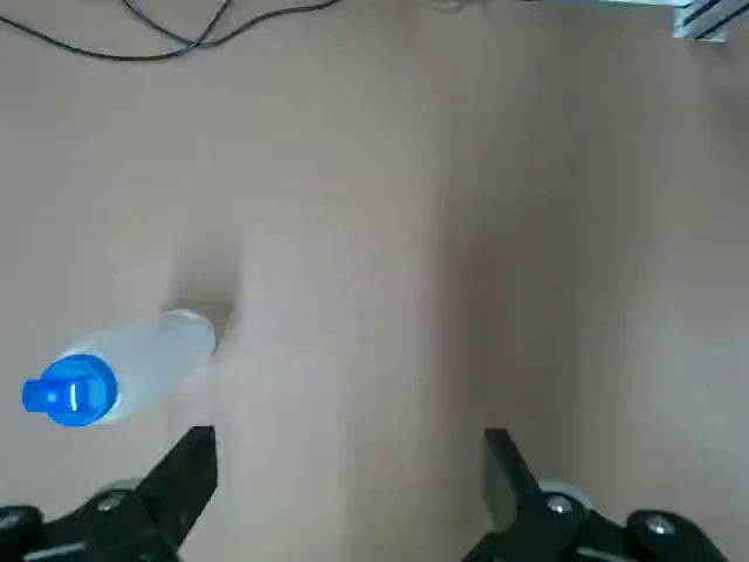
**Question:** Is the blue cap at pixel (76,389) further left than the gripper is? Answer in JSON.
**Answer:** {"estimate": true}

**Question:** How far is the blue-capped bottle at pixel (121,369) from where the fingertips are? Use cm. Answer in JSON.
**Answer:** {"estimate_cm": 35.5}

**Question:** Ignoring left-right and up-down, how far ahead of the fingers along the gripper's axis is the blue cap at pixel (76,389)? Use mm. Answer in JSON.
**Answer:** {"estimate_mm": 224}

